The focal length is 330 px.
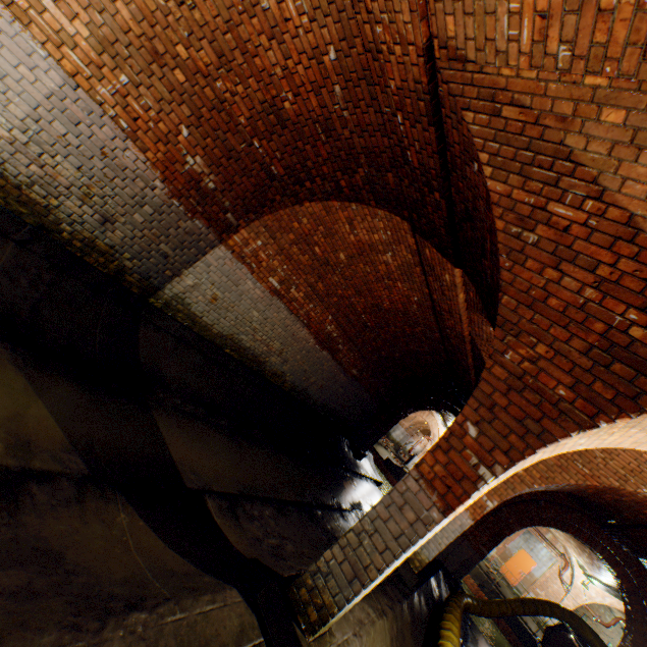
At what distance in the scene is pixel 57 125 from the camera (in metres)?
3.75

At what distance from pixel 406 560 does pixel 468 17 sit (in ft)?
27.5

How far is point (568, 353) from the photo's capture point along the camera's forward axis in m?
2.63

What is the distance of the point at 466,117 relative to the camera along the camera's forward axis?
9.45 feet

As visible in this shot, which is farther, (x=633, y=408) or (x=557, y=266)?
(x=557, y=266)

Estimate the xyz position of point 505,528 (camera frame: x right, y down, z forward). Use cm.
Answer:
(568, 637, 1012)

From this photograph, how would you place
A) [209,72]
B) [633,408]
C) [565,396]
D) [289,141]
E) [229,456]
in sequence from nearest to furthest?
[633,408] → [565,396] → [209,72] → [289,141] → [229,456]

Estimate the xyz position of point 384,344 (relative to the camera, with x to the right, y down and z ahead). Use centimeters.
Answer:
(189, 66, 1003)

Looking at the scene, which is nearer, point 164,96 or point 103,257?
point 164,96

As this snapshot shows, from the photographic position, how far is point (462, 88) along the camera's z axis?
9.10 feet

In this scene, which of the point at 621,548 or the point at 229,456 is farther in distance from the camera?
the point at 621,548

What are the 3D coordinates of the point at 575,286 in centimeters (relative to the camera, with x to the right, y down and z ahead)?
(198, -29, 256)

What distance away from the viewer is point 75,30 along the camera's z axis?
3.39m

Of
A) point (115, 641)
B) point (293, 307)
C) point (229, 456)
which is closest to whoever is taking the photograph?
point (115, 641)

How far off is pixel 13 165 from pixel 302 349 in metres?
6.17

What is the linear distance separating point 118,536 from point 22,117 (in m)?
4.40

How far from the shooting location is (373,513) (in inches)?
119

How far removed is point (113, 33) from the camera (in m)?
3.52

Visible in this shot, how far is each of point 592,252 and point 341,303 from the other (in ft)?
19.0

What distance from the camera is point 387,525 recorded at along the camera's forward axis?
2.93 meters

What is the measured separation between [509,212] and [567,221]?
46 centimetres

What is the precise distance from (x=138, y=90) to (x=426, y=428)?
36244mm

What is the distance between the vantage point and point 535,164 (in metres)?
2.56
